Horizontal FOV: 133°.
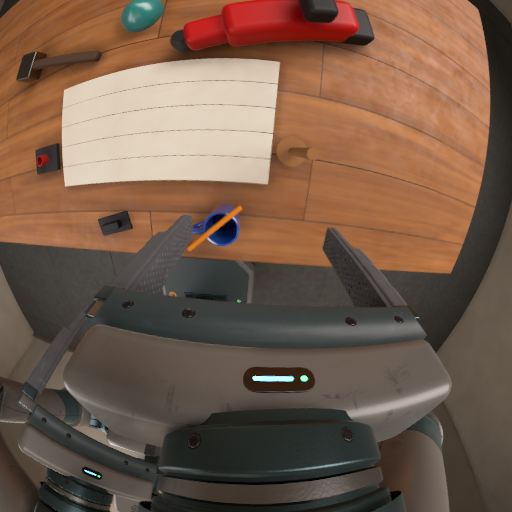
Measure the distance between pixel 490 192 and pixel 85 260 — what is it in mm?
3640

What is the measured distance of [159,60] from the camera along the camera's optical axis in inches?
11.23

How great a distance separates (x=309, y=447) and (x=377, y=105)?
52.0cm

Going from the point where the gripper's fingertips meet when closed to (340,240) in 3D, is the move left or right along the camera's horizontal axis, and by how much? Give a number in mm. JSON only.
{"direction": "right", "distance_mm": 68}

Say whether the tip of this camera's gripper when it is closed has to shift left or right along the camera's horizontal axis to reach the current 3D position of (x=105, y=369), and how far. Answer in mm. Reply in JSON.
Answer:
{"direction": "left", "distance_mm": 44}

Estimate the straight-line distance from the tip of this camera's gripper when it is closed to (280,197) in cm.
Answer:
24.8

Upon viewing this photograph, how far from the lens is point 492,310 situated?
4.583ft

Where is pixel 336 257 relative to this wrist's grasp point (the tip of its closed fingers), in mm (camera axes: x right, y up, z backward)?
(64, -24, 30)

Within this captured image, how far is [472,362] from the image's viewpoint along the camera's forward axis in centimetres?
151.1

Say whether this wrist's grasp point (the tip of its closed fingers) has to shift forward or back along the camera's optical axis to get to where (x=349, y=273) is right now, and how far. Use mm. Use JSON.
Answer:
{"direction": "back", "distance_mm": 57}

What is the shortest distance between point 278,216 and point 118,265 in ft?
4.878

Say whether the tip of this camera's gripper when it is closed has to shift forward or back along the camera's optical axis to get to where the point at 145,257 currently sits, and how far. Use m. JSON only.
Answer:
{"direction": "back", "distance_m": 0.087}

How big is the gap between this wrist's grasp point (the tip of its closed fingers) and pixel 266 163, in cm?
23.7

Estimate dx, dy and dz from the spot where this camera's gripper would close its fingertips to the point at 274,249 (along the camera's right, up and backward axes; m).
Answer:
(0.038, -0.008, -0.279)

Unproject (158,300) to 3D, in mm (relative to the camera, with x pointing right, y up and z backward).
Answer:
(-36, -16, -75)

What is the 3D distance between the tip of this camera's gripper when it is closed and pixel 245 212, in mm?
249

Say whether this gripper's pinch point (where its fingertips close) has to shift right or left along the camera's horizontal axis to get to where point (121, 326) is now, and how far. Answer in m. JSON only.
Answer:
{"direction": "left", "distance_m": 0.048}

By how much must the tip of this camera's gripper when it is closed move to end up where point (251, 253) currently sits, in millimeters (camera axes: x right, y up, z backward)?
(-13, -17, -283)

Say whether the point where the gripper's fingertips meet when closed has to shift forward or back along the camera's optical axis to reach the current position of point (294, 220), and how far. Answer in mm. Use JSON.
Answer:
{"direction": "forward", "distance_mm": 248}

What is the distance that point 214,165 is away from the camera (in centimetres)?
38.9
